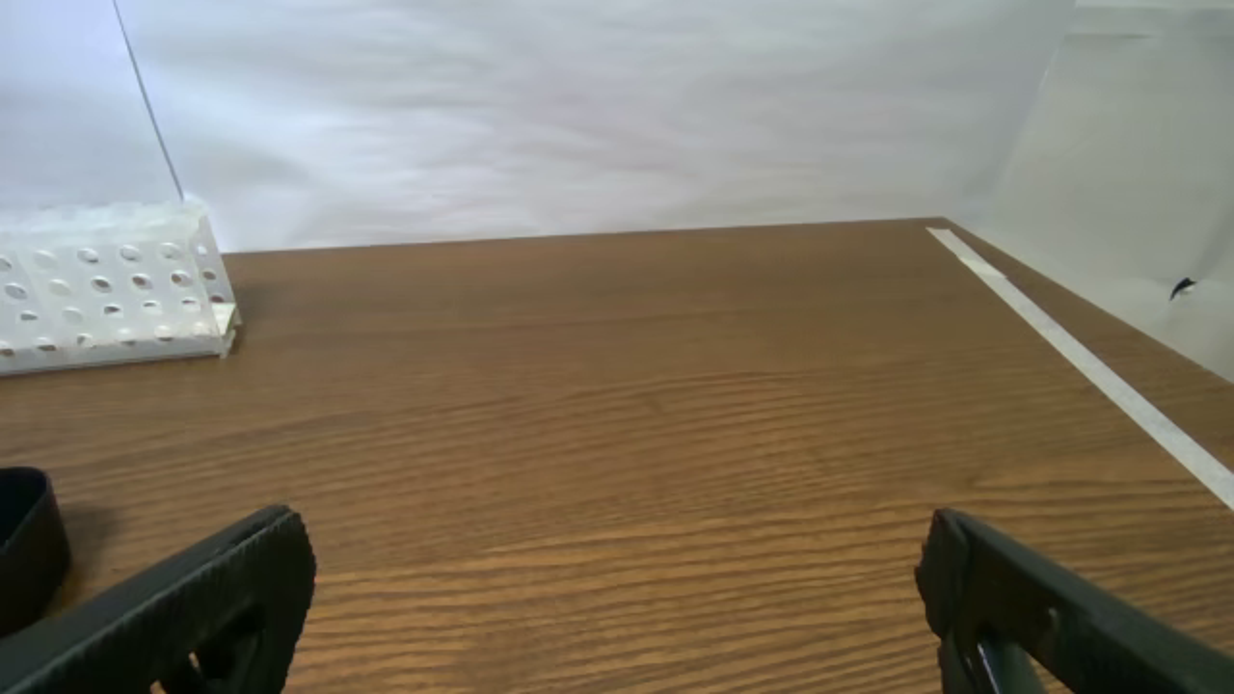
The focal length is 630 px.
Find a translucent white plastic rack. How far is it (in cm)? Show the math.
Location: (118, 295)
Edge pixels: (108, 207), (121, 361)
Size in the image = sqrt((121 - 108)**2 + (361 - 207)**2) = 155 px
Physical size ~ 9.8 cm
Distance from the camera = focal length * physical size / size in the image = 630 * 9.8 / 155 = 39.8 cm
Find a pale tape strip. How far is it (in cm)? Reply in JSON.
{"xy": [1146, 415], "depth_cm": 41.5}
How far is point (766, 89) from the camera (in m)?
0.601
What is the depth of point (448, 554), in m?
0.300
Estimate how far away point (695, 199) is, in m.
0.647
